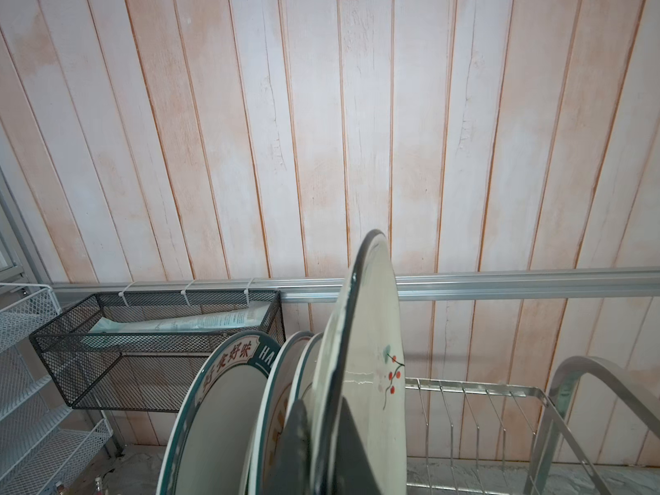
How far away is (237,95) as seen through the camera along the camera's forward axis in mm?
403

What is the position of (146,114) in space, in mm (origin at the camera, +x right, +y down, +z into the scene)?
(-277, -188, 412)

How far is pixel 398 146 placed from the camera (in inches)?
16.18

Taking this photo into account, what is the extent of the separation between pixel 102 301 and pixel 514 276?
2.224ft

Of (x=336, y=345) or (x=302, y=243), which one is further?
(x=302, y=243)

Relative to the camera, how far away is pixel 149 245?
0.474m

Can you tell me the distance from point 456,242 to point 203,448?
1.353ft

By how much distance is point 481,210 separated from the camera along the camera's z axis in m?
0.430

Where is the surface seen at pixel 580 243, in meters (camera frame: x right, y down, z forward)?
(0.376, -0.005, 0.434)

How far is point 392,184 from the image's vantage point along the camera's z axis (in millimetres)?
428

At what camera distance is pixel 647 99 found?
0.368m

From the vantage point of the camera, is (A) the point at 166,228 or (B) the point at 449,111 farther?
(A) the point at 166,228

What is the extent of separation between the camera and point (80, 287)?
0.482 meters

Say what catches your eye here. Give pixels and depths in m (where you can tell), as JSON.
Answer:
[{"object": "racked plates", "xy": [227, 386], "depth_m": 0.214}, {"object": "cream plate", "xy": [364, 342]}]

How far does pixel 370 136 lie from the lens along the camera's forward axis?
409 mm

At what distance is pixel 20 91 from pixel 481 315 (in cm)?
79.7

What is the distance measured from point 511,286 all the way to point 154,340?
534 mm

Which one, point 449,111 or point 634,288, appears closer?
point 449,111
